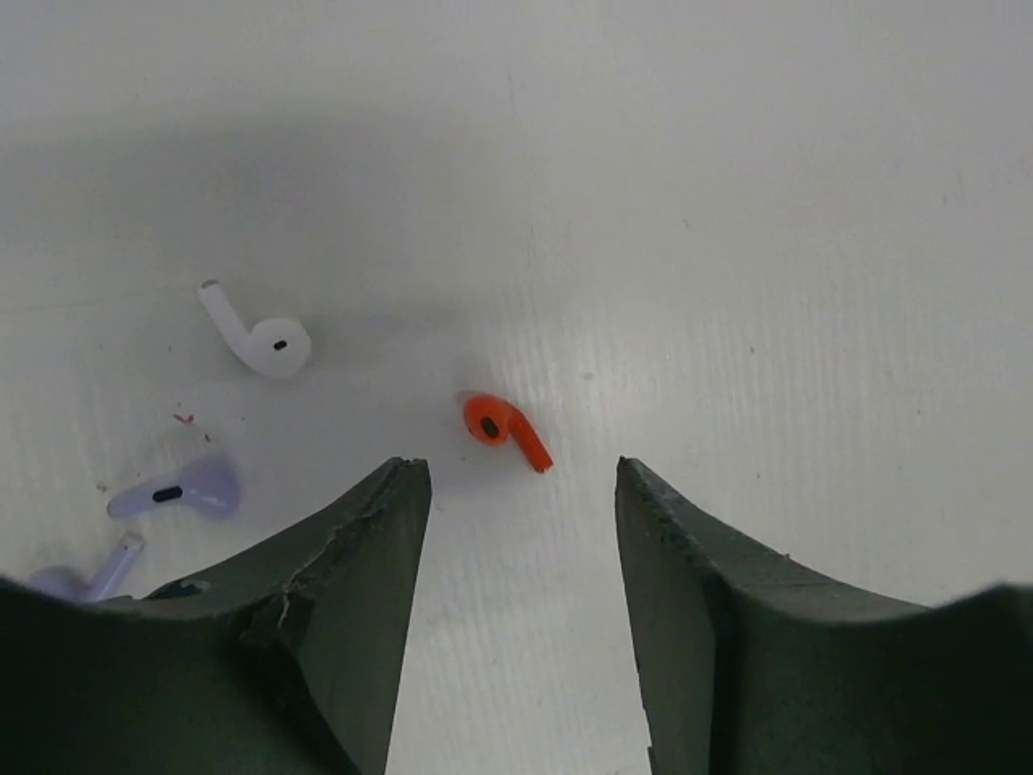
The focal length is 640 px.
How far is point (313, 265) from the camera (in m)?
0.172
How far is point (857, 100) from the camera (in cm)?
20.1
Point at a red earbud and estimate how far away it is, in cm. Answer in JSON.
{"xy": [493, 418], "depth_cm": 17.9}
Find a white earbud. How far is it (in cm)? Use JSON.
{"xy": [275, 347], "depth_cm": 16.9}
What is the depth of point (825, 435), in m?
0.211
